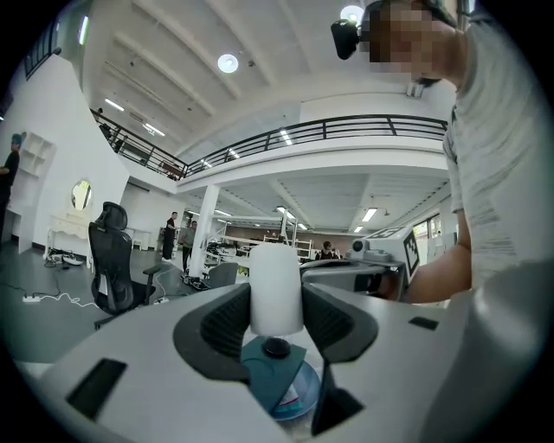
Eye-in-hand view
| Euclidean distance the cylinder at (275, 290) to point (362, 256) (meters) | 0.156 |
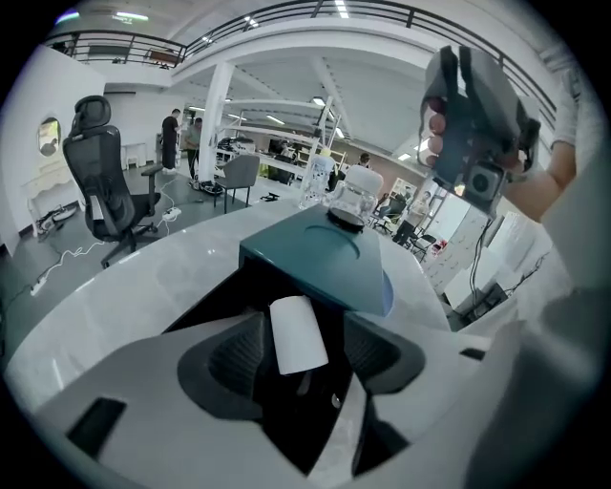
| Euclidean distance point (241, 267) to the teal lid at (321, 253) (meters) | 0.088 |
